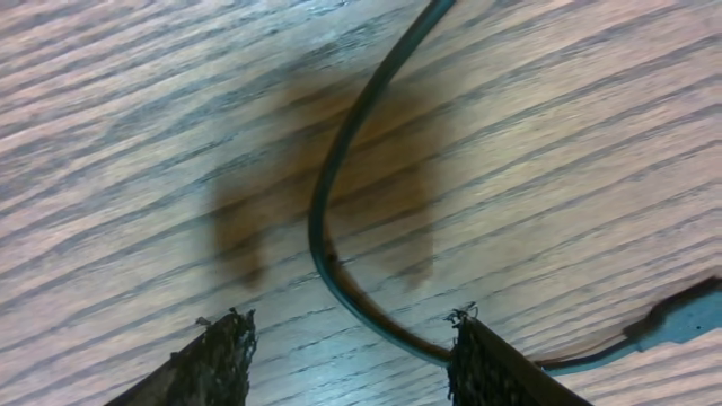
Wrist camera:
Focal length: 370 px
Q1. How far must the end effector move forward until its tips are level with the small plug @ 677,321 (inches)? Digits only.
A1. 0.8

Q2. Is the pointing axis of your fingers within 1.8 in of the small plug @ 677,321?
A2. no

